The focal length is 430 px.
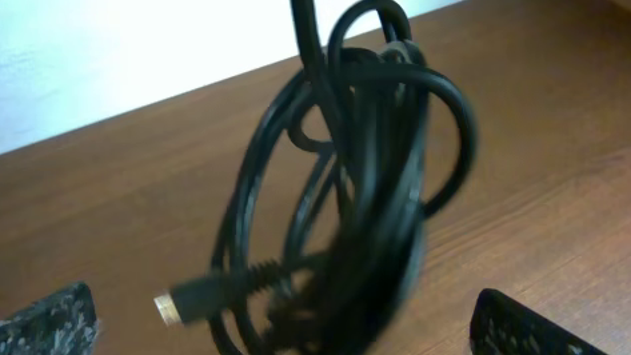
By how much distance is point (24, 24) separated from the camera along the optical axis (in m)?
0.472

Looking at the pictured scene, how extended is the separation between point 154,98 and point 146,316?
1.096 ft

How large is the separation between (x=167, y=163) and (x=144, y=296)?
187 millimetres

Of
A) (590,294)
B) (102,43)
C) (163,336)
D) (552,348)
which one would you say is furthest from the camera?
(102,43)

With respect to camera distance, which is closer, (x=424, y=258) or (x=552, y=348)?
(x=552, y=348)

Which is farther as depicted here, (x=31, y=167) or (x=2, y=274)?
(x=31, y=167)

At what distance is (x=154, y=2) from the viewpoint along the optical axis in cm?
53.6

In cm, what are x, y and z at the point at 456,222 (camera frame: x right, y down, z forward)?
(17.5, 5.5, 55.1)

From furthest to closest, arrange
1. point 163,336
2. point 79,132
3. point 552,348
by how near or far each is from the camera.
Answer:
point 79,132 > point 163,336 > point 552,348

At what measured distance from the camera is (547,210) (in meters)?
0.571

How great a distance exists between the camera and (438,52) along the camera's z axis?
2.505 feet

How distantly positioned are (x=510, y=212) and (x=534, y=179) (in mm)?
74

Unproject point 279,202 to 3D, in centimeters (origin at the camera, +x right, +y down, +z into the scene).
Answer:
(-4.6, 3.1, 55.5)

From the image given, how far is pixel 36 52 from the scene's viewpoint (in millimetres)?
501

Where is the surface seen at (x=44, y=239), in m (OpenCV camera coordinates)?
(-0.324, 0.074, 0.502)

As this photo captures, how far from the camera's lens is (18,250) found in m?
0.491

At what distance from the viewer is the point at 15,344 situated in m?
0.066

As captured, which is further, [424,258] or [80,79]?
[80,79]

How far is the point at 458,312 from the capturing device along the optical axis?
0.481m

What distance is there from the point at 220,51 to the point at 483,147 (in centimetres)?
41.4

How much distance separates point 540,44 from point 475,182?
0.377 meters

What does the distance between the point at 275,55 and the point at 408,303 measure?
1.457ft

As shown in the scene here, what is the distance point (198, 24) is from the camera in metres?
0.595
